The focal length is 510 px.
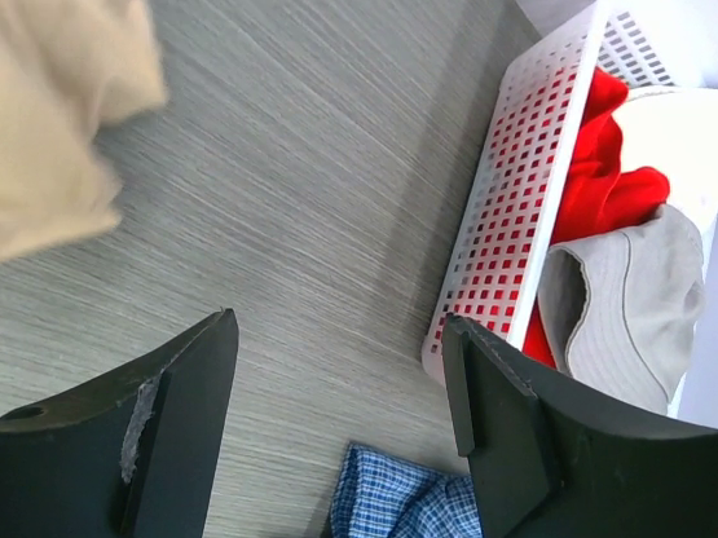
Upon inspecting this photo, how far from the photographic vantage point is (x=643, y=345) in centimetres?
35.0

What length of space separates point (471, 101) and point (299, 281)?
215mm

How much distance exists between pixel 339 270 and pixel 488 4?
0.871 ft

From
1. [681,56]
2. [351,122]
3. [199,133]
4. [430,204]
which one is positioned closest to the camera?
[199,133]

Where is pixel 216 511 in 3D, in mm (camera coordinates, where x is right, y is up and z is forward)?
(-83, -142, 294)

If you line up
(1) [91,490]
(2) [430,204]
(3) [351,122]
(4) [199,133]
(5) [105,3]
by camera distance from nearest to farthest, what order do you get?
(1) [91,490] → (5) [105,3] → (4) [199,133] → (3) [351,122] → (2) [430,204]

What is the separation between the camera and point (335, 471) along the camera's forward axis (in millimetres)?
347

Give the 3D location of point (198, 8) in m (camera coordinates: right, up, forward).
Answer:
(-0.087, 0.141, 0.271)

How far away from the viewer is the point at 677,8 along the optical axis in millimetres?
394

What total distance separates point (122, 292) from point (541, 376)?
0.222m

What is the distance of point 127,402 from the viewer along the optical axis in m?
0.080

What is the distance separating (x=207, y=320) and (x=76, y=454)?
0.239 ft

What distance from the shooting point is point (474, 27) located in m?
0.411

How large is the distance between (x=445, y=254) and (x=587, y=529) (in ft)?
1.120

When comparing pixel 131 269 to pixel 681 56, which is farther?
pixel 681 56

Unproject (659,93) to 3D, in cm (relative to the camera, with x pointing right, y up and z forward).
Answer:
(25.7, 15.0, 43.3)

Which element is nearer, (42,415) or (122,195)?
(42,415)

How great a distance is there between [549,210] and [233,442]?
235 mm

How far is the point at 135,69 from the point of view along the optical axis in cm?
23.8

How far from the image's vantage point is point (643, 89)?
437mm

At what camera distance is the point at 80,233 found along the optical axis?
0.782ft

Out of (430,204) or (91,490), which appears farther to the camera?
(430,204)

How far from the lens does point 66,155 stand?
21.3 cm
